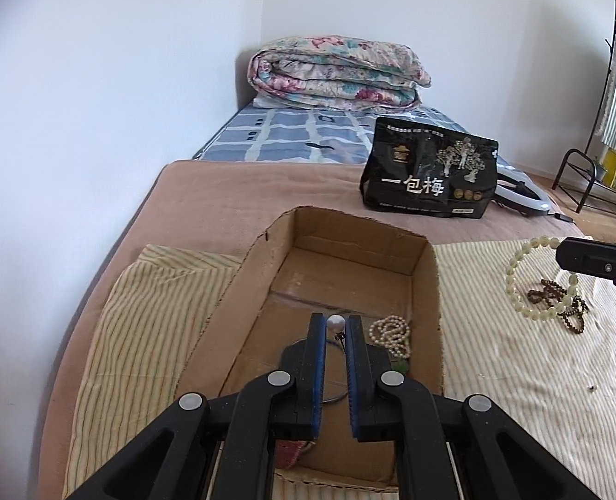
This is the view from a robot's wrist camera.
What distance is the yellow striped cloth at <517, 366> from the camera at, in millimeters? 230
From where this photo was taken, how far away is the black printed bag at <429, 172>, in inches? 16.5
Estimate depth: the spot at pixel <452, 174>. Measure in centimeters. 41.9
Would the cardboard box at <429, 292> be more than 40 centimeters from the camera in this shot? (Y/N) N
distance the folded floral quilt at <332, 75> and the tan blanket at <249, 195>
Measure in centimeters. 79.7
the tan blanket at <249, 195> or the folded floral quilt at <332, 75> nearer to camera tan blanket
